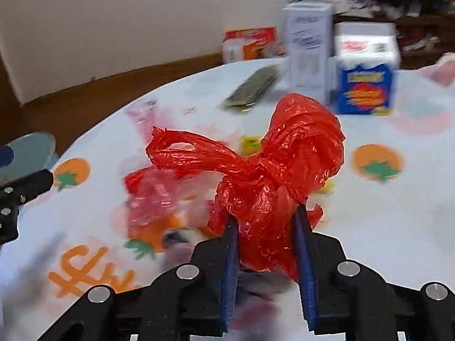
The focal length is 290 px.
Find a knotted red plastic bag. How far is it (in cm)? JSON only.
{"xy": [262, 188], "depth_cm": 11.5}
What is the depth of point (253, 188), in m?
0.116
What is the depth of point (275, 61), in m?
0.489
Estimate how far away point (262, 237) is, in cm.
10.8
